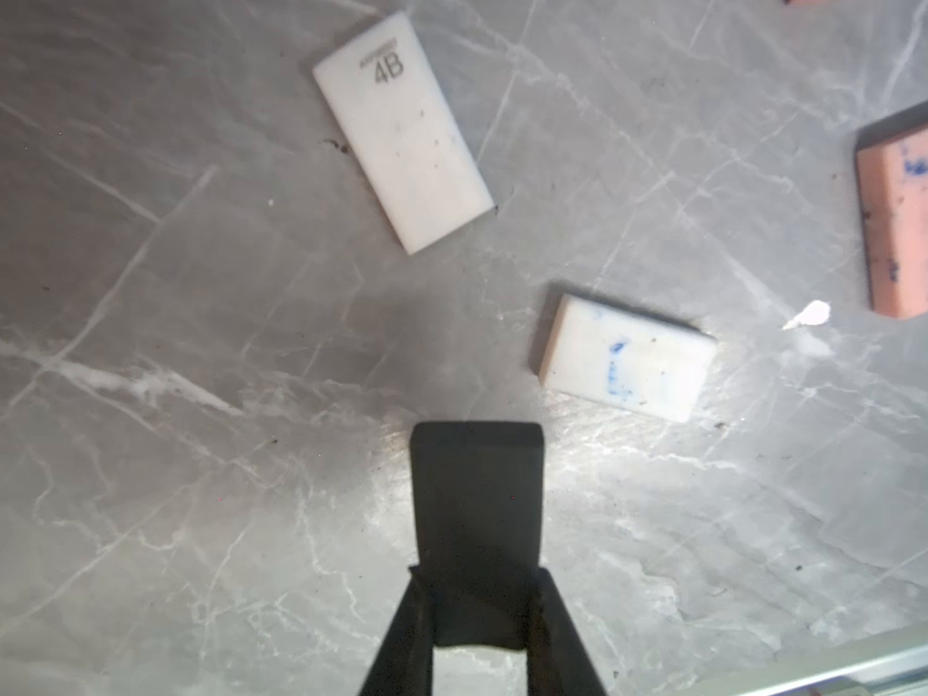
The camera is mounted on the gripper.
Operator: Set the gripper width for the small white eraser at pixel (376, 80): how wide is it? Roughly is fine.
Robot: 1 in
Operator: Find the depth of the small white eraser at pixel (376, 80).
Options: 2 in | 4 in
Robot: 4 in
